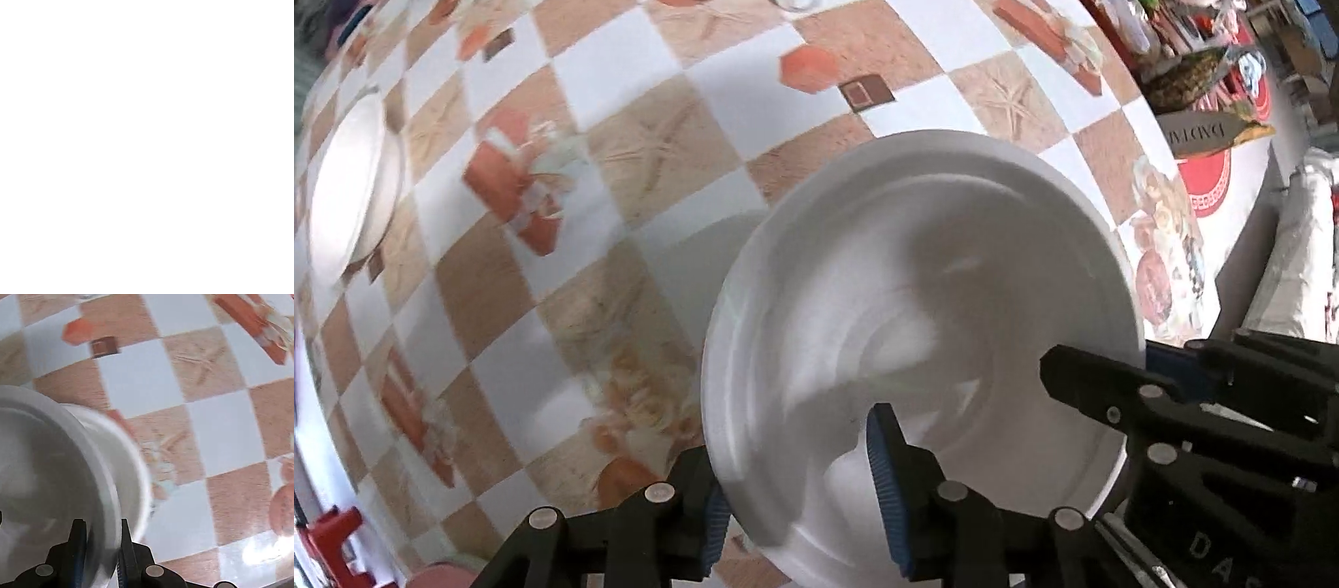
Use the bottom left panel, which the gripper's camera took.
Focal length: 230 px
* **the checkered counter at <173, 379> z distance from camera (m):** 0.194
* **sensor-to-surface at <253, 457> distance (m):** 0.189
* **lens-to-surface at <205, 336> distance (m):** 0.195
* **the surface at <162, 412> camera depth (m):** 0.192
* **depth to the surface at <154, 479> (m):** 0.189
